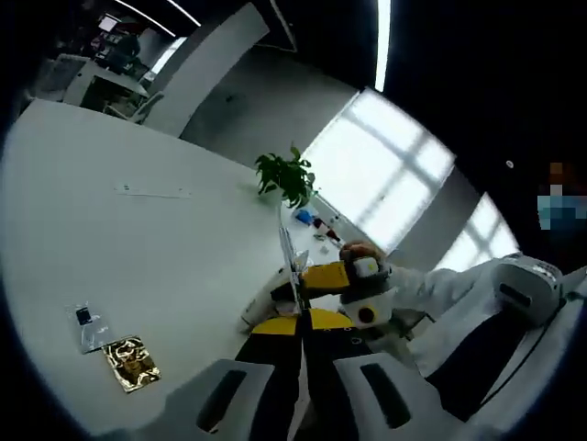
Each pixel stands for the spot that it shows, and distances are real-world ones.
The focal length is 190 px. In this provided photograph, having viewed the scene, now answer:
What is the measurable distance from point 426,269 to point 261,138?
3055 millimetres

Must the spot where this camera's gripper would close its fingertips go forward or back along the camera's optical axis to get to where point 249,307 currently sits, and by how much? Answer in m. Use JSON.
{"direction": "forward", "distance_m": 0.154}

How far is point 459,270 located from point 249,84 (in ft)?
14.860

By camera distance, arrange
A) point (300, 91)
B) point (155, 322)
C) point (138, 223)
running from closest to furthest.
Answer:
point (155, 322)
point (138, 223)
point (300, 91)

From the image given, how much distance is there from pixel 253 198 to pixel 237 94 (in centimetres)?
293.0

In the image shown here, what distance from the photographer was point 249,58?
2777mm

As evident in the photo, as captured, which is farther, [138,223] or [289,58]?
[289,58]

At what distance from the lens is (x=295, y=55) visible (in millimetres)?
2561

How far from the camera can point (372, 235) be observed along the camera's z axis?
2426mm

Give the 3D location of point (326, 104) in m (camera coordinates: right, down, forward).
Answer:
(0.421, -1.700, 2.483)

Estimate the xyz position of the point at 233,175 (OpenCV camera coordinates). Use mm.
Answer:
(-383, -260, 1086)

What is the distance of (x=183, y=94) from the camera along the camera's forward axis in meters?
1.995

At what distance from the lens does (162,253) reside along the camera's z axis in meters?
0.300

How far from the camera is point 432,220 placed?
217.3 centimetres

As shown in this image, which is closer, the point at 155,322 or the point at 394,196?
the point at 155,322

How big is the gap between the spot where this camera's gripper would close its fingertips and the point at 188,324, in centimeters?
22.0

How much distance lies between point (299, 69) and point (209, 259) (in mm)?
3403

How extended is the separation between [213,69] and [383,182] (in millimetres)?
2968

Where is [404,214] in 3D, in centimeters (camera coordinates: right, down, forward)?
(140.6, -7.3, 229.6)

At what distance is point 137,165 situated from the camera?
417mm

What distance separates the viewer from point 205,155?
1005 mm

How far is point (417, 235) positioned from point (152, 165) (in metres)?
2.738

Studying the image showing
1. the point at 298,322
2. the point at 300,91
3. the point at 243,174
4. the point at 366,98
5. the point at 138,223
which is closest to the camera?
the point at 298,322

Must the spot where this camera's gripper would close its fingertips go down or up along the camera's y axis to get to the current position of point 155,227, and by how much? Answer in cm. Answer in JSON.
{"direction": "up", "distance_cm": 3.5}

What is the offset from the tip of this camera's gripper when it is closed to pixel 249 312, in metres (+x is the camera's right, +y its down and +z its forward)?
(-0.074, 0.096, 0.152)

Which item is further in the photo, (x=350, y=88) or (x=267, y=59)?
(x=267, y=59)

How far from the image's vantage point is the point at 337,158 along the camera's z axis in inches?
99.35
